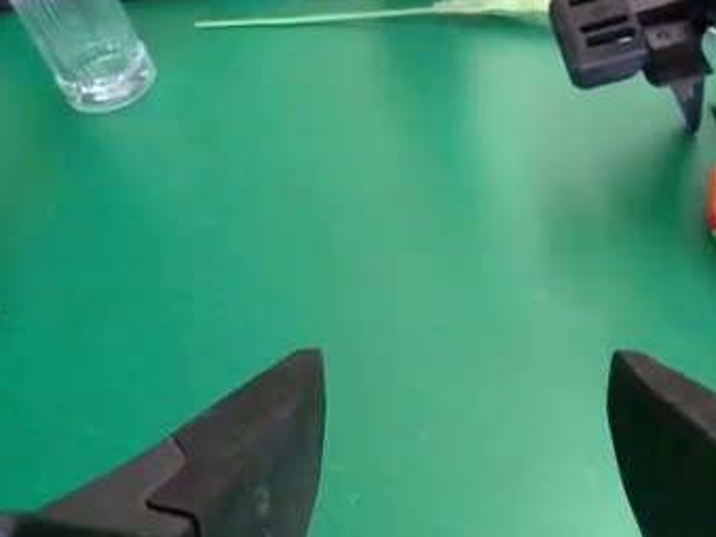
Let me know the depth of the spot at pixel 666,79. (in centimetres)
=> 30.4 cm
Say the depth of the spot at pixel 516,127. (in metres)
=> 0.404 m
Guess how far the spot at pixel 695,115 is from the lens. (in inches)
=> 14.2 in
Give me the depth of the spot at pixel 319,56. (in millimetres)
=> 483 mm
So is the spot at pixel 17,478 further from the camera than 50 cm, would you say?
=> no
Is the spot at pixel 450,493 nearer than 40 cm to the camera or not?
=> yes
